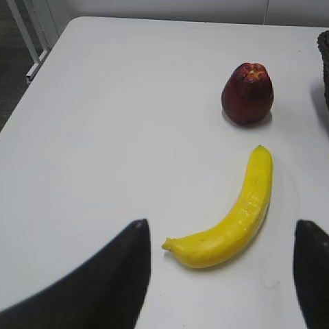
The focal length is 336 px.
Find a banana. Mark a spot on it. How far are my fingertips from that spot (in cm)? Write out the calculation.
Where the fingertips would meet: at (221, 252), depth ≈ 12.0 cm
Banana: at (252, 202), depth ≈ 36.9 cm
Ahead = object depth - fingertip depth = 36.9 - 12.0 = 24.9 cm
Right of the fingertips ≈ 3.9 cm
Down from the fingertips ≈ 1.9 cm
Total distance = sqrt(ahead^2 + right^2 + down^2) = sqrt(24.9^2 + 3.9^2 + 1.9^2) = 25.3 cm
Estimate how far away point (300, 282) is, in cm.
11.1
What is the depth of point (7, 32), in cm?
200.0
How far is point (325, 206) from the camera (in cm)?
40.1
